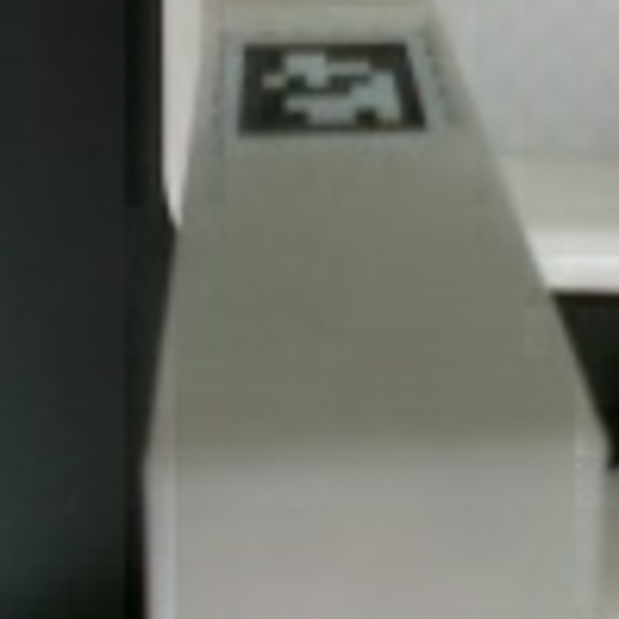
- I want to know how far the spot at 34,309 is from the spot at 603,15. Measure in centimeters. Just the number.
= 12.4
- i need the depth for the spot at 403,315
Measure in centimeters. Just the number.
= 7.4
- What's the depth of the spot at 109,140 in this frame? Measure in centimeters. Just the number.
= 20.4
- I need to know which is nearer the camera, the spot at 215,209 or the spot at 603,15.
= spot at 215,209
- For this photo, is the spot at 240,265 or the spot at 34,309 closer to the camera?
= spot at 240,265
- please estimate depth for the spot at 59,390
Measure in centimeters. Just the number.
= 21.6
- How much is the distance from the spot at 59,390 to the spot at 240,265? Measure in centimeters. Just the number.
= 14.4
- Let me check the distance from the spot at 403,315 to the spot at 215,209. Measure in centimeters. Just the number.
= 2.1
